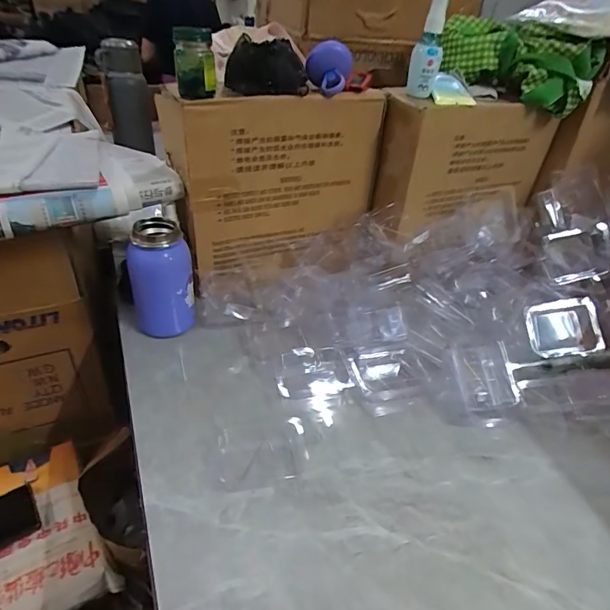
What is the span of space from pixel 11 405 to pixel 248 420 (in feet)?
1.550

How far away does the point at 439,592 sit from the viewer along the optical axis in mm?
345

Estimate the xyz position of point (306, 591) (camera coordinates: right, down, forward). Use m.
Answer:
(0.001, 0.225, 0.336)

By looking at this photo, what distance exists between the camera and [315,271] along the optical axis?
24.36 inches

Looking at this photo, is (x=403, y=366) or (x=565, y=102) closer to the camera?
(x=403, y=366)

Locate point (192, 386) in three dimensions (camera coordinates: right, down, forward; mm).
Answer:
(-133, 96, 504)

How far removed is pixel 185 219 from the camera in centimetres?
58.7

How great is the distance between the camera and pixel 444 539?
38.0 cm

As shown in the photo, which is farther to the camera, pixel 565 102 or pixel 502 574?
pixel 565 102

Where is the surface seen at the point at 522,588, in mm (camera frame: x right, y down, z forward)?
(179, 234, 351)

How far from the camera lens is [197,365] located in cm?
53.1

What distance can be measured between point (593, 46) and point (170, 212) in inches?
24.55

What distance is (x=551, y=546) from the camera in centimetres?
38.2

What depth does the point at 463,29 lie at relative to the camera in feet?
2.094

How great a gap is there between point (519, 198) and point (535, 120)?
13.0cm

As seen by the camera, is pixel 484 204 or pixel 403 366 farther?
pixel 484 204

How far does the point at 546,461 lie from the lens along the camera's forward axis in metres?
0.451

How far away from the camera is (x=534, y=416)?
49.0 centimetres

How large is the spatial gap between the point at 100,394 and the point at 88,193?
0.396 meters

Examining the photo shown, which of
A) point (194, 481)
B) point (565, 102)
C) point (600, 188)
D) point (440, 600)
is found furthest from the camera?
point (600, 188)

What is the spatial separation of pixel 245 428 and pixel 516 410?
0.308 metres

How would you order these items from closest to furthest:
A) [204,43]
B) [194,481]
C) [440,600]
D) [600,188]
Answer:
1. [440,600]
2. [194,481]
3. [204,43]
4. [600,188]

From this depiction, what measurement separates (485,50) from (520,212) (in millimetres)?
245
